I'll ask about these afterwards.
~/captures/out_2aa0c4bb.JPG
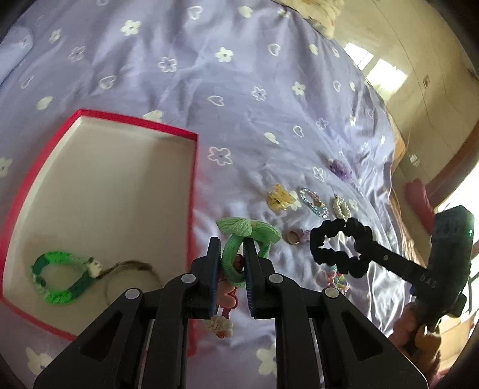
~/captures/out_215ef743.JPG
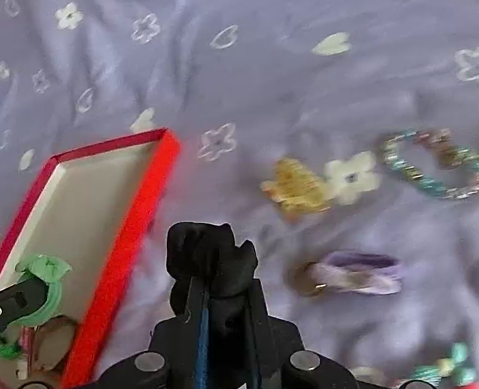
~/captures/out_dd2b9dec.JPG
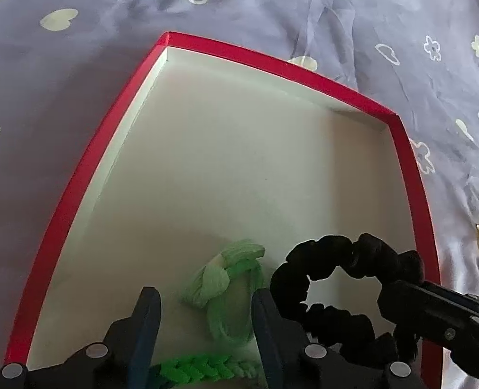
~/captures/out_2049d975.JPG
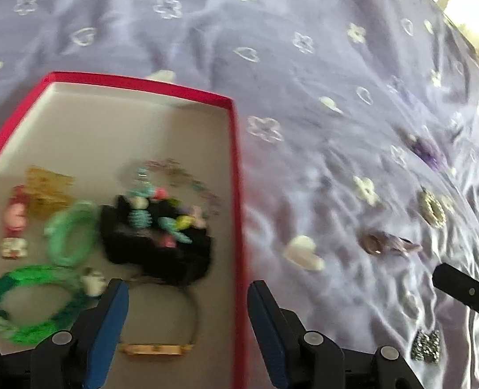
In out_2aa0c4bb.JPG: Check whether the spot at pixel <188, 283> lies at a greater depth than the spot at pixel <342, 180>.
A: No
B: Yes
A
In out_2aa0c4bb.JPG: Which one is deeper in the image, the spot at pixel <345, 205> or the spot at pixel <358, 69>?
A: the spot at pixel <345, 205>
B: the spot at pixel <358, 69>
B
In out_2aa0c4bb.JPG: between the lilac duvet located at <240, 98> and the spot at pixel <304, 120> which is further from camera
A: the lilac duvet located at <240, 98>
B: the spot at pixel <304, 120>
B
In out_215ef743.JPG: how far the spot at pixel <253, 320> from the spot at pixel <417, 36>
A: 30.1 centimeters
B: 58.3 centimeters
A
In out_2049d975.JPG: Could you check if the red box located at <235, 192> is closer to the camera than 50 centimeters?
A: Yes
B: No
A
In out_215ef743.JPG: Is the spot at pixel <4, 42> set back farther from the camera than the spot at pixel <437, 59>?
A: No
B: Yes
B
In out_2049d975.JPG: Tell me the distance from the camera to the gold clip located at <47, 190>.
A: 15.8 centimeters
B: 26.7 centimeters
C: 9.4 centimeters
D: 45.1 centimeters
A
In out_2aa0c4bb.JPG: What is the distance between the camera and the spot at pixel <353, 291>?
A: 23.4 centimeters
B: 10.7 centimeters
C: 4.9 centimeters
A
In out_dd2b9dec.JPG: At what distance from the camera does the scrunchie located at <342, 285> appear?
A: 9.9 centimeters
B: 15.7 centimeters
B
